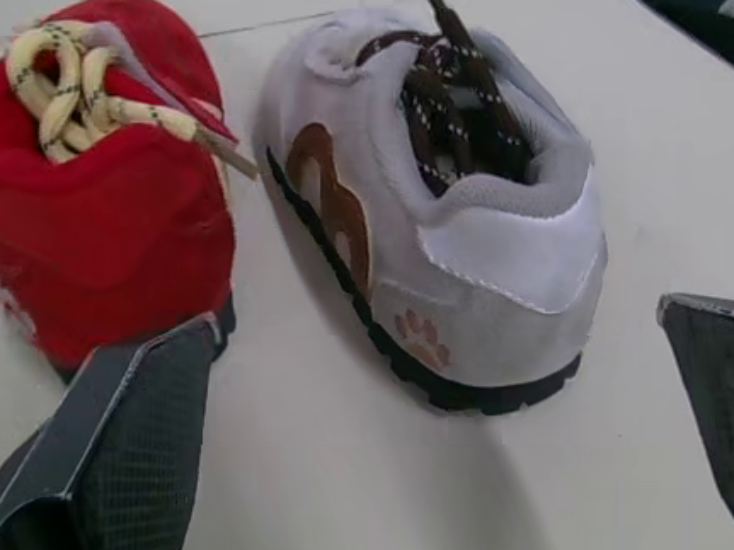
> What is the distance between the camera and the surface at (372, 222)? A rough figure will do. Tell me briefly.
Estimated at 0.16 m.
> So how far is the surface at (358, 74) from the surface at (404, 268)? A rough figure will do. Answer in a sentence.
It comes to 0.05 m.
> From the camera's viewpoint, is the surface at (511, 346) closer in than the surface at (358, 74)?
Yes
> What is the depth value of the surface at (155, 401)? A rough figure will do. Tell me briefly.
Depth: 0.08 m.
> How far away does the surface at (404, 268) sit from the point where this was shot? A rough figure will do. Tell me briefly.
About 0.15 m from the camera.
